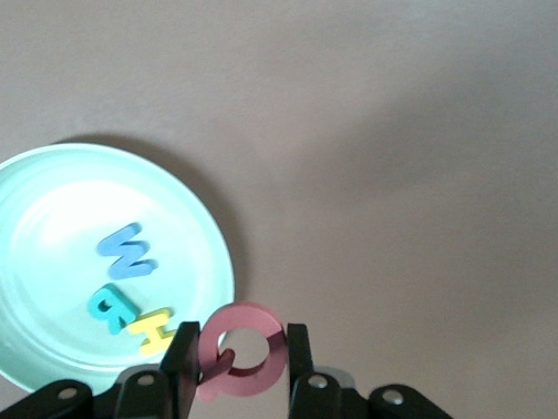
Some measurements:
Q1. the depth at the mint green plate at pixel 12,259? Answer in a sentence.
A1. The mint green plate at pixel 12,259 is at a depth of 310 mm.

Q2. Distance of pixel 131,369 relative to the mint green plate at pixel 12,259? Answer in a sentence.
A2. The Euclidean distance from the mint green plate at pixel 12,259 to pixel 131,369 measures 234 mm.

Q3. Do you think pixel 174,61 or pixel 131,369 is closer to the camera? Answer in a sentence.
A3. Of pixel 174,61 and pixel 131,369, the lower depth value goes to pixel 131,369.

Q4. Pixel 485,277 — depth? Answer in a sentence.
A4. Measured from the camera, pixel 485,277 is 335 mm away.

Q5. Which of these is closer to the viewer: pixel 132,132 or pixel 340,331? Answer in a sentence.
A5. In this photo, of pixel 132,132 and pixel 340,331, the one closer to the camera is pixel 132,132.

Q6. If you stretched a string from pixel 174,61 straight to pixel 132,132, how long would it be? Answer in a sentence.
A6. Pixel 174,61 and pixel 132,132 sit about 57 mm from each other.

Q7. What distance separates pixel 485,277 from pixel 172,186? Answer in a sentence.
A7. In the real scene, pixel 485,277 and pixel 172,186 are separated by 245 mm, point to point.

